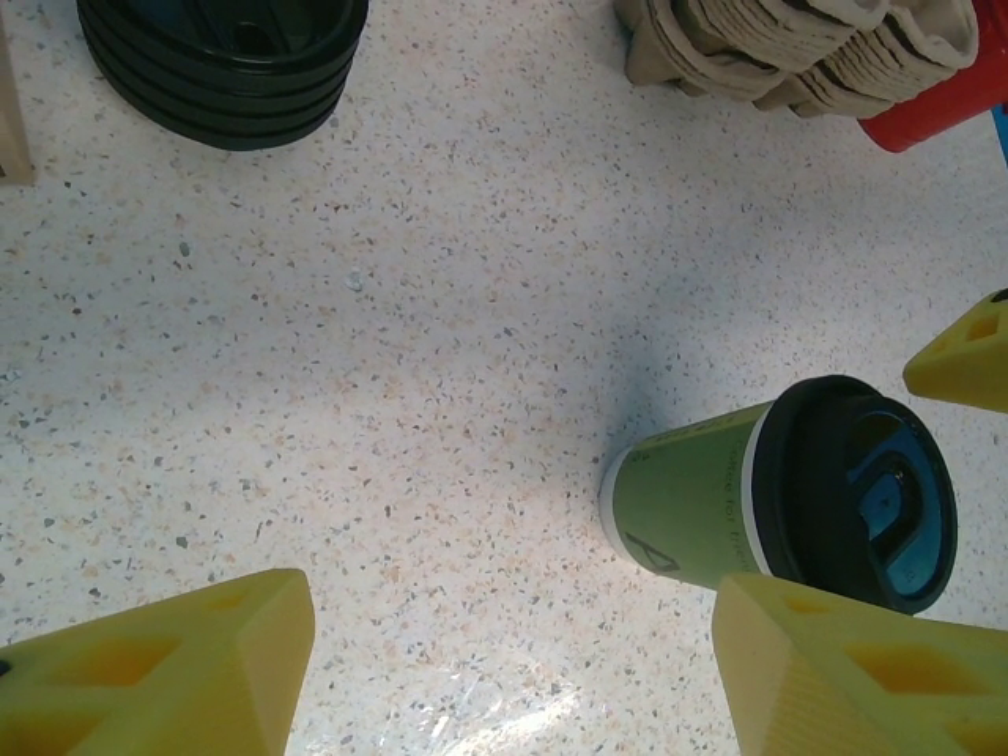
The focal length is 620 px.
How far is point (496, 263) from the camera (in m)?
0.288
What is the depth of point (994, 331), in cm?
20.1
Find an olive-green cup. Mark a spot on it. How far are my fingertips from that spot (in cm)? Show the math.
Where the fingertips would meet: at (512, 602), depth ≈ 9.3 cm
Olive-green cup: at (701, 507), depth ≈ 21.9 cm
Forward = object depth - fingertip depth = 21.9 - 9.3 = 12.6 cm
Right of the fingertips ≈ 7.0 cm
Down from the fingertips ≈ 1.3 cm
Total distance = √(forward² + right² + down²) = √(12.6² + 7.0² + 1.3²) = 14.5 cm
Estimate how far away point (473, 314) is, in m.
0.277
